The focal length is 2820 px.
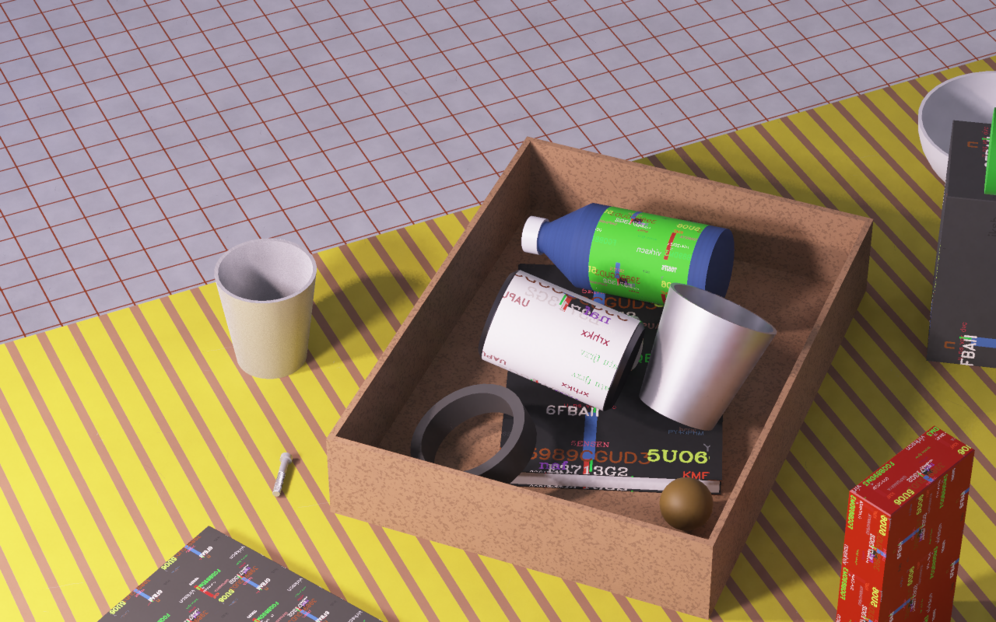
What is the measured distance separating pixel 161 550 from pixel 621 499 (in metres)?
0.346

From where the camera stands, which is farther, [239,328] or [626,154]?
[626,154]

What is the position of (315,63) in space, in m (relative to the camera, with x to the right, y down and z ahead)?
(-0.251, -0.341, 3.878)

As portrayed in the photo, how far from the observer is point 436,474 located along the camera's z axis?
205.3 cm

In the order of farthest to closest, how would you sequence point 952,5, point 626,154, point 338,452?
1. point 952,5
2. point 626,154
3. point 338,452

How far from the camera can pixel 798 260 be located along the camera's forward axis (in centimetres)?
232.0

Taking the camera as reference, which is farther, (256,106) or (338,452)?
(256,106)

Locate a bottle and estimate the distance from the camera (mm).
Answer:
(633, 252), 2229 mm

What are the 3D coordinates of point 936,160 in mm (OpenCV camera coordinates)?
(368, -126, 2370)

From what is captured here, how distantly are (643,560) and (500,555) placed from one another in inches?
4.57

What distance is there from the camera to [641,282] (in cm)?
223.3

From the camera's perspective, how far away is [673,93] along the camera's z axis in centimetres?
381.9

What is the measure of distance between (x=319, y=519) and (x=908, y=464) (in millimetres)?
465

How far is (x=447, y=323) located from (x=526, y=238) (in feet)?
0.314

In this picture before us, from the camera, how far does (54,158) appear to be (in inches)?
146.25

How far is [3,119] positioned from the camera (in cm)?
378.2

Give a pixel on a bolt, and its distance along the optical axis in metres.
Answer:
(282, 473), 2.146 metres

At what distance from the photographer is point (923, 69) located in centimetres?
385.9

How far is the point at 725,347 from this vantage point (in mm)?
2100
